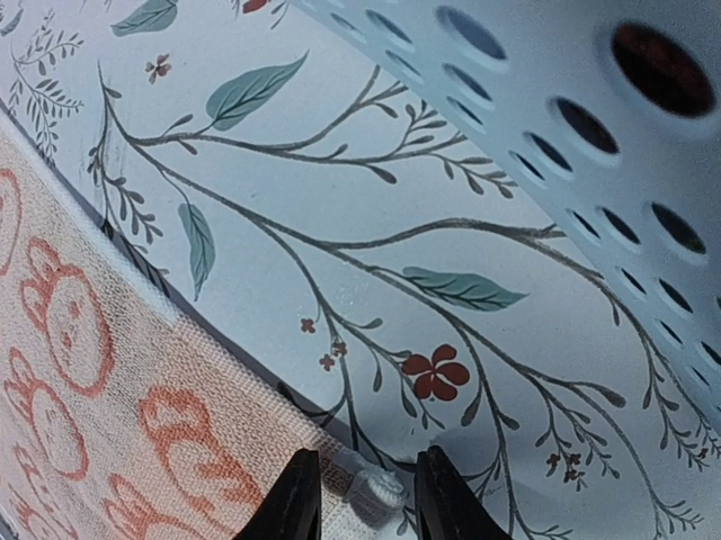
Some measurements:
Relative to the camera, point [176, 57] sits at a depth of 100mm.
From the viewpoint of this photo, point [174, 74] is 100mm away.
Measured in 3D, the distance from point [453, 447] to point [206, 503] is 87mm.
